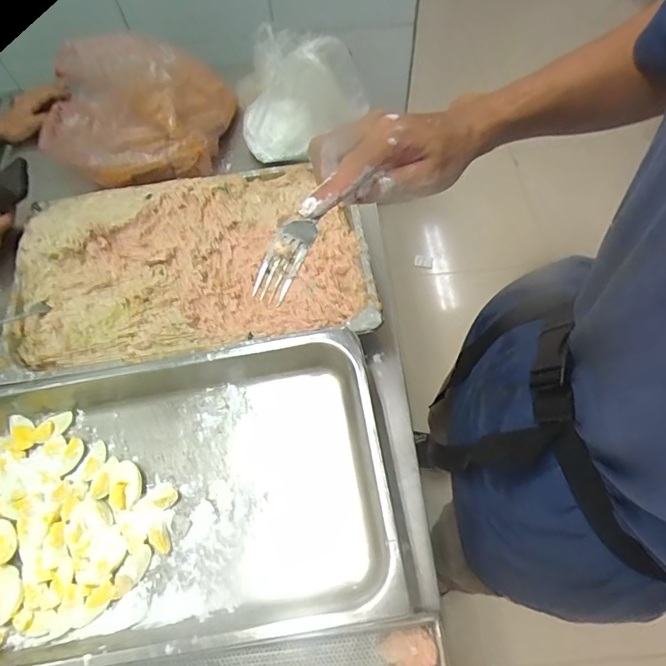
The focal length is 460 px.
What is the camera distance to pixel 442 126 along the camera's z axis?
36.2cm

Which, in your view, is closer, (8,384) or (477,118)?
(477,118)

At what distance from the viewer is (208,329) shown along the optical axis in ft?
2.103

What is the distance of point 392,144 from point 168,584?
1.729ft

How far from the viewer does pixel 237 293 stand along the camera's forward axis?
2.245 ft

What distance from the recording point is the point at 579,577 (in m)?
0.379

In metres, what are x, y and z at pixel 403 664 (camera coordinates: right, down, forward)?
(0.071, 0.333, 0.459)

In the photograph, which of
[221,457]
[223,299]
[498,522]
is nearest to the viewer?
[498,522]

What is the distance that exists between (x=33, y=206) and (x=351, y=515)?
0.718 m

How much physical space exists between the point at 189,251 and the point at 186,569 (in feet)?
1.420

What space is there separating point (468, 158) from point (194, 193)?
0.497 metres

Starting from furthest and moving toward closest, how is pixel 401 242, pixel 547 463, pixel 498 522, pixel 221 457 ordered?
pixel 401 242 > pixel 221 457 > pixel 498 522 > pixel 547 463

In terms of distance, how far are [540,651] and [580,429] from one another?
3.635ft

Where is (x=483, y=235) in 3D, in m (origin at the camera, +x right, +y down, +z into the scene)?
(0.588, -0.382, 1.785)

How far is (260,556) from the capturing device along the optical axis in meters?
0.546

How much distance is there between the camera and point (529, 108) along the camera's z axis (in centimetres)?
38.4

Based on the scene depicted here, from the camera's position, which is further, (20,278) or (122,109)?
(122,109)

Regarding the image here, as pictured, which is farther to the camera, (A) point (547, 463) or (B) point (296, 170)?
(B) point (296, 170)

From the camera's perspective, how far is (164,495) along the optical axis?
0.577 m

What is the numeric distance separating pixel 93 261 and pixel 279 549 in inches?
19.51

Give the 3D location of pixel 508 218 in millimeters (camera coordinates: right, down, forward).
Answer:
(688, -449, 1786)

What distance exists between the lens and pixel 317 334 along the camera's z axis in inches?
23.20

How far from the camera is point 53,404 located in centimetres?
62.9
